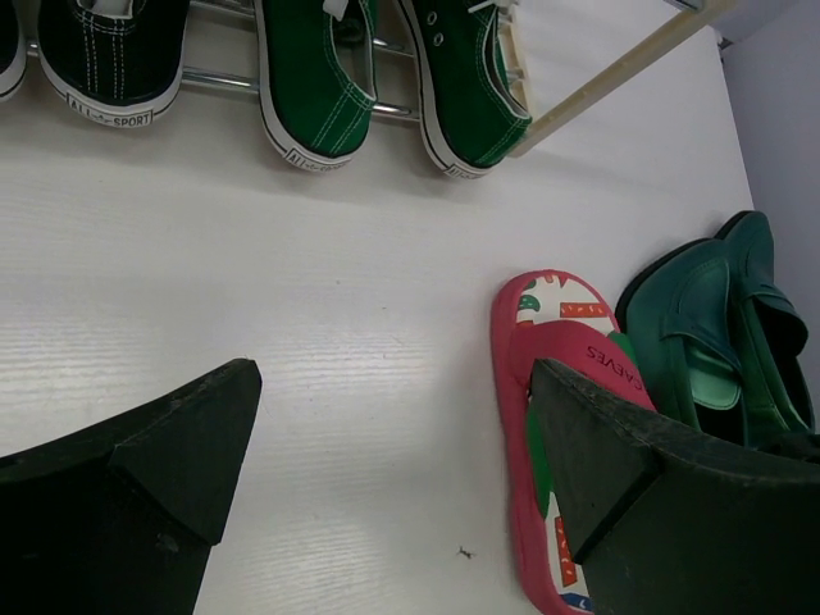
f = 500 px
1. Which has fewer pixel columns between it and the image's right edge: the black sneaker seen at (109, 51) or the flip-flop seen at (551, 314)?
the flip-flop
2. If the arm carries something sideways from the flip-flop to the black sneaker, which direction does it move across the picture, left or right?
left
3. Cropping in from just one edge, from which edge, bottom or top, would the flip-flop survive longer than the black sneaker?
top
